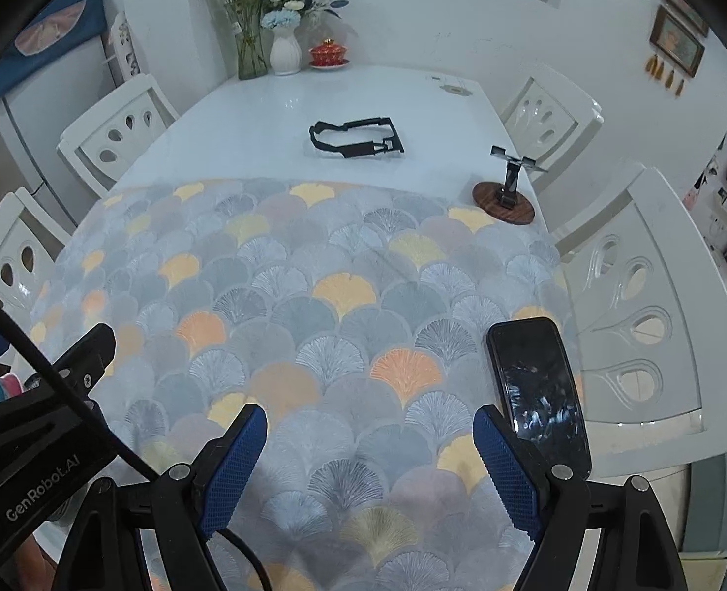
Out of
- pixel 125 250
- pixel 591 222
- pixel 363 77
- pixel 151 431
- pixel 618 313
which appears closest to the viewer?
pixel 151 431

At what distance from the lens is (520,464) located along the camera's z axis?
0.231ft

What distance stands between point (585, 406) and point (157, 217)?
1.995ft

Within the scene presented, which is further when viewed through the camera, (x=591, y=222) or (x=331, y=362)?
(x=591, y=222)

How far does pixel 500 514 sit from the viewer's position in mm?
175

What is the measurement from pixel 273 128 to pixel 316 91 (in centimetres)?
21.3

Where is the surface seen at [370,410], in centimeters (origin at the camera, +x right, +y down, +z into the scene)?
(0.5, 8.8, 22.3)

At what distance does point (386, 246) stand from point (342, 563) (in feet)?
0.951

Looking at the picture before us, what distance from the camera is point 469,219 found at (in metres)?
0.336

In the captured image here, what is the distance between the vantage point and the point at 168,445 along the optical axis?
0.197 meters

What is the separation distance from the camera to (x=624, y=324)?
0.841 feet

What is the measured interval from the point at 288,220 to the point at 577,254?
39.8cm

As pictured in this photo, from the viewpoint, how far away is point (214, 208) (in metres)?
0.344

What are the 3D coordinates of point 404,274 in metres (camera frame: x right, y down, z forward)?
(0.039, -0.021, 0.291)

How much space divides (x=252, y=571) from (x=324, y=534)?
2.78 inches

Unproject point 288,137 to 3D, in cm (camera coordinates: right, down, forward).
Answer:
(-12.5, -27.2, 45.6)

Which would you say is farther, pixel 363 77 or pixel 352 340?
pixel 363 77

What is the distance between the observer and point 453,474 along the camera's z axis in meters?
0.195

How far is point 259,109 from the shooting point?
1.771 ft

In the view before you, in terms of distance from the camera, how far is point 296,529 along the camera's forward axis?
170 millimetres

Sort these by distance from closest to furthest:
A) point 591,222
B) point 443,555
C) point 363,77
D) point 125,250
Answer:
point 443,555 < point 125,250 < point 591,222 < point 363,77

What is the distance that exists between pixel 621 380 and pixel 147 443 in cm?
49.2

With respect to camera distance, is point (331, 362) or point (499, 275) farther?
point (499, 275)
